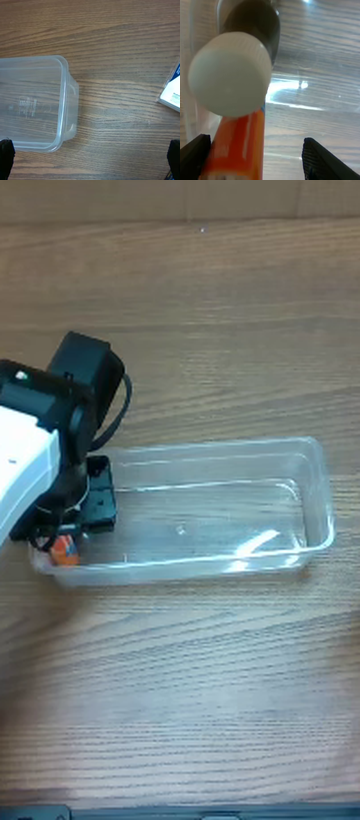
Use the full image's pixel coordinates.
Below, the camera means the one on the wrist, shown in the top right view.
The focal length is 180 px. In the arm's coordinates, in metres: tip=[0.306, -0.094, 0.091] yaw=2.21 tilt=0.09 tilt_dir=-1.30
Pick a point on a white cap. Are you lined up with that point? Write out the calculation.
White cap: at (230, 73)
Going straight down, the gripper lands at: (257, 114)
Gap right in the image ~ -0.006 m
Gap up in the image ~ 0.048 m
Image right, in the arm's axes = (cos(yaw), sin(yaw)) = (cos(2.21), sin(2.21)) = (-0.597, 0.803)
Image up, in the arm's axes = (-sin(yaw), cos(yaw)) = (-0.803, -0.597)
Move = gap right * image right + gap up * image up = -0.006 * (-0.597, 0.803) + 0.048 * (-0.803, -0.597) = (-0.035, -0.033) m
Target = tip + move = (0.306, -0.094) + (-0.035, -0.033) = (0.271, -0.127) m
Length of the move = sqrt((-0.035)**2 + (-0.033)**2) = 0.048 m
Lined up (within 0.02 m)? 0.048 >= 0.02, so no
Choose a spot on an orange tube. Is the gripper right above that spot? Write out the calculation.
Orange tube: at (241, 141)
Going straight down, the gripper lands at: (257, 114)
Gap right in the image ~ -0.004 m
Gap up in the image ~ 0.011 m, after correcting for the viewing angle (in raw pixels, the point is below the landing spot)
Image right, in the arm's axes = (cos(yaw), sin(yaw)) = (cos(2.21), sin(2.21)) = (-0.597, 0.803)
Image up, in the arm's axes = (-sin(yaw), cos(yaw)) = (-0.803, -0.597)
Move = gap right * image right + gap up * image up = -0.004 * (-0.597, 0.803) + 0.011 * (-0.803, -0.597) = (-0.006, -0.010) m
Target = tip + move = (0.306, -0.094) + (-0.006, -0.010) = (0.300, -0.104) m
Length of the move = sqrt((-0.006)**2 + (-0.010)**2) = 0.012 m
Lined up (within 0.02 m)? 0.012 < 0.02, so yes
